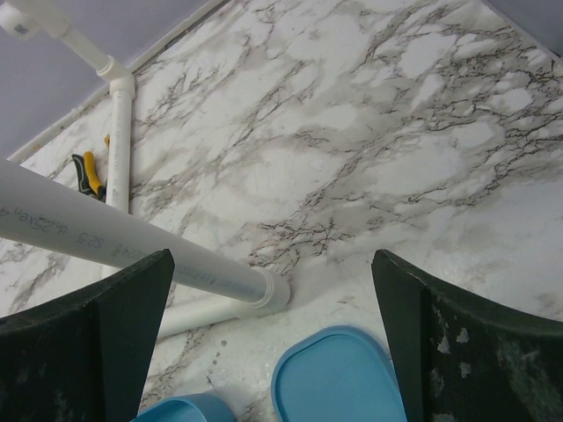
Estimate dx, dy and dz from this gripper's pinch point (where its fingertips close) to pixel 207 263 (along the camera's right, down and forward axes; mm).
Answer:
(-39, 10, 52)

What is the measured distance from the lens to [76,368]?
82 millimetres

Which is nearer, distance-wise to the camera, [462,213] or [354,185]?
[462,213]

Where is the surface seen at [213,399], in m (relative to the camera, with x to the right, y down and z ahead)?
(-0.061, 0.159, 0.292)

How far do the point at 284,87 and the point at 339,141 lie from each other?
0.346 ft

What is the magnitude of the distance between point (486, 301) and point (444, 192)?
0.22 metres

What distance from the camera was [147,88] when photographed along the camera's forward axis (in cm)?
50.4

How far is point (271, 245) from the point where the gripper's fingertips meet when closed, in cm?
18.8

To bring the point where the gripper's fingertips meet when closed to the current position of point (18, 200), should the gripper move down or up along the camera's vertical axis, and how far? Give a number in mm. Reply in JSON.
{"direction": "up", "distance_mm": 24}

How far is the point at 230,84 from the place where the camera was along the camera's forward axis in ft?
1.42

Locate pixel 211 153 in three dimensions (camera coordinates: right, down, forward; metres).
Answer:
(-0.086, -0.071, 0.408)

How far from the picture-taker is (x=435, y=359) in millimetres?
87

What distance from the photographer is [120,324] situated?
10.3 centimetres

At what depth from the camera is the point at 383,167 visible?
1.036 feet

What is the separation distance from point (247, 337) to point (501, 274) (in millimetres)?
215

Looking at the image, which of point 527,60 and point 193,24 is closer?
point 527,60

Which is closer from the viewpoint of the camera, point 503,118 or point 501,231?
point 501,231

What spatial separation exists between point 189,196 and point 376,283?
30.1 centimetres

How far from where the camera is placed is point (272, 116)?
0.39 meters

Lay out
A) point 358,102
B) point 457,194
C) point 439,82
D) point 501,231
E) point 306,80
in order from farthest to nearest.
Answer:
point 306,80
point 358,102
point 439,82
point 457,194
point 501,231

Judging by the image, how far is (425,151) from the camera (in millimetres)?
305

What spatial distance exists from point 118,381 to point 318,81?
1.151ft

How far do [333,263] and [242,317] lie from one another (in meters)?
0.10

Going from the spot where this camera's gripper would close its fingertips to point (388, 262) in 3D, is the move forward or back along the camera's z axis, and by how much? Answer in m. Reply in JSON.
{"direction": "back", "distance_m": 0.023}

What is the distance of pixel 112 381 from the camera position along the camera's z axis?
9.8cm

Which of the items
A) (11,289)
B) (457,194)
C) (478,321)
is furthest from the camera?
(11,289)

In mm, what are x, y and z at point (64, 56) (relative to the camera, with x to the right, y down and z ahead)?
(-330, -236, 511)
